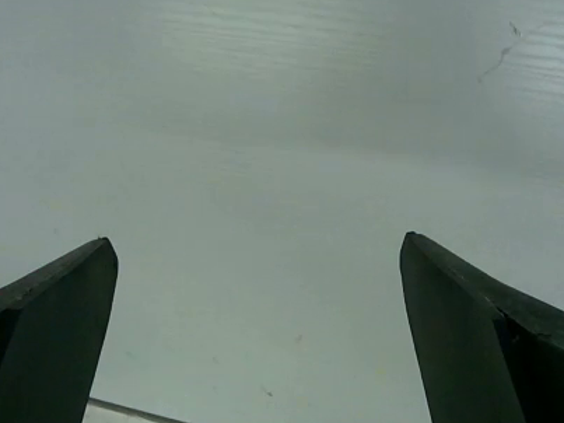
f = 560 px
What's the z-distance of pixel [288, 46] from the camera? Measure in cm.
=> Approx. 24.1 cm
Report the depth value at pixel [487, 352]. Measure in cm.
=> Approx. 9.1 cm
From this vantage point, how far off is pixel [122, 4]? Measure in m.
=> Approx. 0.248 m
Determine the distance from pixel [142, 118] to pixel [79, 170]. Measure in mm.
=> Approx. 61 mm
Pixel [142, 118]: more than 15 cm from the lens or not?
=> Yes
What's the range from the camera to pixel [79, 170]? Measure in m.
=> Approx. 0.319 m
